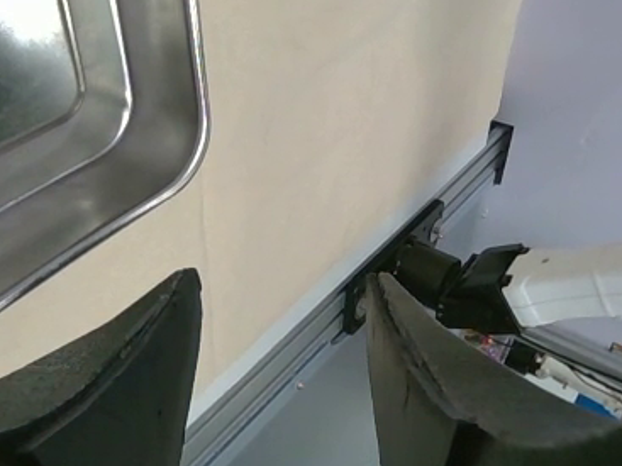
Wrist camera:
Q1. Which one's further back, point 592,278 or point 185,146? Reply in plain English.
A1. Of point 592,278 and point 185,146, the one farther from the camera is point 592,278.

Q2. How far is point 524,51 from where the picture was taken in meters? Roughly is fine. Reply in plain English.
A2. The depth at point 524,51 is 0.84 meters.

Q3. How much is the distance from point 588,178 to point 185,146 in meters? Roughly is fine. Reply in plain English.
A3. Straight-line distance, point 588,178 to point 185,146: 0.71 meters.

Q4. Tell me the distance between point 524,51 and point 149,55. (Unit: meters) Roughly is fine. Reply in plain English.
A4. From point 524,51 to point 149,55 it is 0.66 meters.

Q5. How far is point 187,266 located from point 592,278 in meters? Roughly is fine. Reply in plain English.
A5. As the crow flies, point 187,266 to point 592,278 is 0.35 meters.

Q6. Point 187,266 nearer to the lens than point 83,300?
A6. no

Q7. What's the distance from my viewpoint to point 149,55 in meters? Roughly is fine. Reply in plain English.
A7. Seen from the camera, point 149,55 lies at a depth of 0.31 meters.

